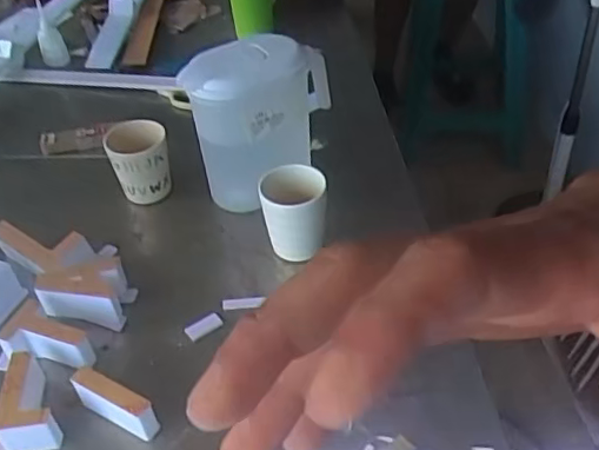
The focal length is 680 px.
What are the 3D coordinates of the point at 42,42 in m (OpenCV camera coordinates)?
(-0.453, -0.322, 1.215)

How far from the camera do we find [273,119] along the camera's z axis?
780mm

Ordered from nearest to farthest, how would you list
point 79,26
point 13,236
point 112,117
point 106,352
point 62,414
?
1. point 62,414
2. point 106,352
3. point 13,236
4. point 112,117
5. point 79,26

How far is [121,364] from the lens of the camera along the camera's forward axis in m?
0.694

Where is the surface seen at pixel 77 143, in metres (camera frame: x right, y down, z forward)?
(-0.323, -0.119, 0.996)

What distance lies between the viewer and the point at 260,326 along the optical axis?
15.6 centimetres

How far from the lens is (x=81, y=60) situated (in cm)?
125.2

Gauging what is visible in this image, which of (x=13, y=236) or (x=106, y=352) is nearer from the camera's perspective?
(x=106, y=352)

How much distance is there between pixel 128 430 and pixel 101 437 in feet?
0.093

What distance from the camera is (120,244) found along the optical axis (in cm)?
85.1

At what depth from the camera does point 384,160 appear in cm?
117.2

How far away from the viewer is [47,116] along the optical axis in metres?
1.205

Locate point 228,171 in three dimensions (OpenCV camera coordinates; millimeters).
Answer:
(-85, -64, 819)

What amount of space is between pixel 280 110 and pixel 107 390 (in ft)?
1.175

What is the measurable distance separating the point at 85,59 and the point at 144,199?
49.3 centimetres

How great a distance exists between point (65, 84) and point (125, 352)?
641 mm

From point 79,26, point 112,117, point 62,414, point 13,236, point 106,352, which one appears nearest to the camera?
point 62,414

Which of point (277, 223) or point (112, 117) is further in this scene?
point (112, 117)

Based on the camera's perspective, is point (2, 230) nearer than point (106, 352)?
No

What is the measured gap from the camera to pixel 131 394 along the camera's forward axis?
24.00 inches

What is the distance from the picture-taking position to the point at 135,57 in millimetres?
1215

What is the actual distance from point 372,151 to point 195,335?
559 millimetres

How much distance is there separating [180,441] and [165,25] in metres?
0.917
